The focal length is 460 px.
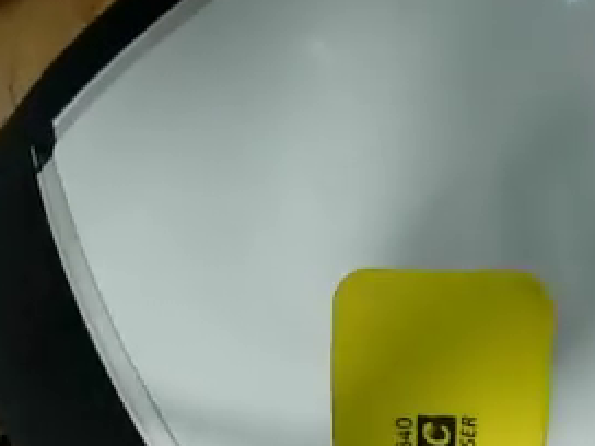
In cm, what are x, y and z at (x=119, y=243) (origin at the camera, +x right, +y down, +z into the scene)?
(-8.8, 0.8, 21.3)

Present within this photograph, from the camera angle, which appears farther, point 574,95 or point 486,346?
point 574,95

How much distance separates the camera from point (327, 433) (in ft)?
0.548

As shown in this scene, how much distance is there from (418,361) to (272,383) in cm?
10.5

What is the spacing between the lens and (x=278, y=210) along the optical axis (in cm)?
18.6

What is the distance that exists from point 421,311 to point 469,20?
0.141 m

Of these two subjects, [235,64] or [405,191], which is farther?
[235,64]

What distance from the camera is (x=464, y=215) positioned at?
16.1 cm

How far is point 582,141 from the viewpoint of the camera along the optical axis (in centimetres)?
15.0

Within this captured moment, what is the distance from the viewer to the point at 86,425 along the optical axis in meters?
0.212

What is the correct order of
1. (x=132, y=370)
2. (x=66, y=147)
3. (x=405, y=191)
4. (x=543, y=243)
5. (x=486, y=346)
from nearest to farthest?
(x=486, y=346)
(x=543, y=243)
(x=405, y=191)
(x=132, y=370)
(x=66, y=147)

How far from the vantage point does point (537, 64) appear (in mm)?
160

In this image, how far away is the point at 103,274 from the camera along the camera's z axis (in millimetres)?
214

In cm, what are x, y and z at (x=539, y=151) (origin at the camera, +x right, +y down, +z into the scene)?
(8.9, -2.9, 15.5)

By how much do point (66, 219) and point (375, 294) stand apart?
200mm

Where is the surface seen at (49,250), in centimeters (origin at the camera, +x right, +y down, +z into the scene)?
(-14.2, 1.0, 23.3)

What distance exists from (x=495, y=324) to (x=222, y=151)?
0.480 feet

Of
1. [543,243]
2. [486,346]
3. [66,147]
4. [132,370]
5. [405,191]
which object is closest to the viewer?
[486,346]

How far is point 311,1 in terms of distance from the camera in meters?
0.199

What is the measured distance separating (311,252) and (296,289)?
0.051 ft

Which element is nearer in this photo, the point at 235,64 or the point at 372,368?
the point at 372,368

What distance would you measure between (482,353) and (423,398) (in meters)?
0.015

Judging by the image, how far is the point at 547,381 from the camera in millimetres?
78
